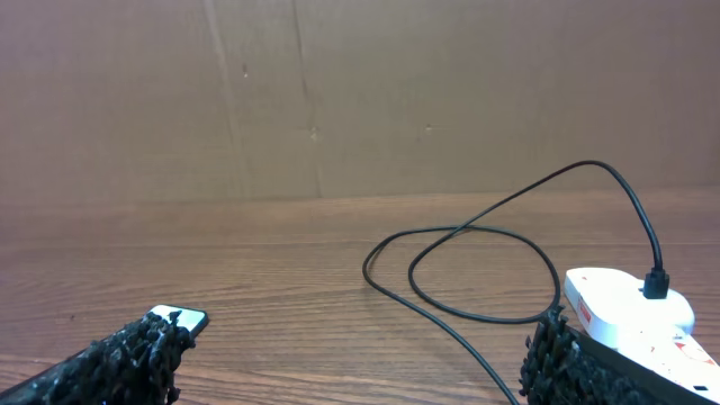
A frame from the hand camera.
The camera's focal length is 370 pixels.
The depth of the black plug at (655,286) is 273mm.
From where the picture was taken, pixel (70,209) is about 758mm away.
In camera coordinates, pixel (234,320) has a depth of 384mm.
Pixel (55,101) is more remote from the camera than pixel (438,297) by 286mm.
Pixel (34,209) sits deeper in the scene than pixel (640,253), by 368mm.
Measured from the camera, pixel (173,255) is 524mm away.
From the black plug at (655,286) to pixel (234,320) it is 377mm.
